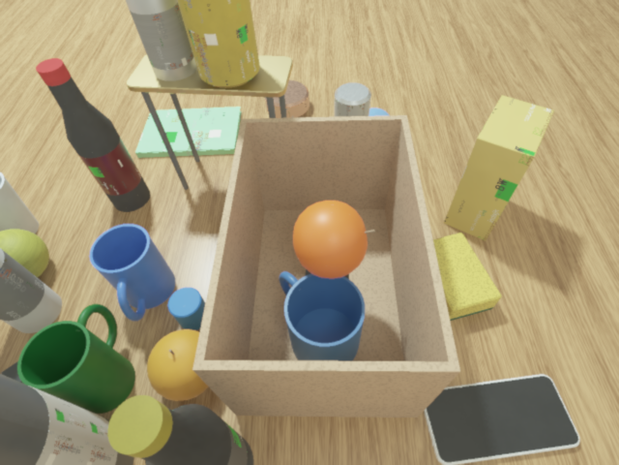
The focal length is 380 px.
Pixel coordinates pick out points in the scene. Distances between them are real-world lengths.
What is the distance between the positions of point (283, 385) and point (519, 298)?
0.345m

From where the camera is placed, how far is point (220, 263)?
34.5cm

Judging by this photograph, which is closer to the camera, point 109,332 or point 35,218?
point 109,332

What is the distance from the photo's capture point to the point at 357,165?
20.32 inches

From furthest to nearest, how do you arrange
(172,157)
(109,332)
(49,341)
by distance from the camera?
1. (172,157)
2. (109,332)
3. (49,341)

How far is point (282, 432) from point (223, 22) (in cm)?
44.1

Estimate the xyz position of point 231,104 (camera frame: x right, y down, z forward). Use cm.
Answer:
(-15.6, -25.7, 76.8)

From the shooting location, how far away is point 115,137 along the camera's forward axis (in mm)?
525

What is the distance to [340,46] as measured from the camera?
88.2cm

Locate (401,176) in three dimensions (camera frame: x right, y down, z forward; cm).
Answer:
(11.0, -6.6, 45.6)

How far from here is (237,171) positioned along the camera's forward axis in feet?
1.357

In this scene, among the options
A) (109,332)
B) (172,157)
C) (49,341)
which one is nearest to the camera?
(49,341)

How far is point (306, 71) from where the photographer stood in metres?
0.827

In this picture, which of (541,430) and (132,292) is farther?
(132,292)

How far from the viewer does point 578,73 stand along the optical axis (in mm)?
784

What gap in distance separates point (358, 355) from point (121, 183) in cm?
41.4

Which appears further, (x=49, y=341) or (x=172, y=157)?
(x=172, y=157)

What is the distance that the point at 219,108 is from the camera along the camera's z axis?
0.742m

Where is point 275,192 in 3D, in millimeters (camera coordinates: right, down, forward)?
(-50, -59, 563)

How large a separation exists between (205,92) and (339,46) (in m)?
0.524

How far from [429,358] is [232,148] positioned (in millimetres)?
486

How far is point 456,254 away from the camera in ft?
1.639

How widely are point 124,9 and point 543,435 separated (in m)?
1.276
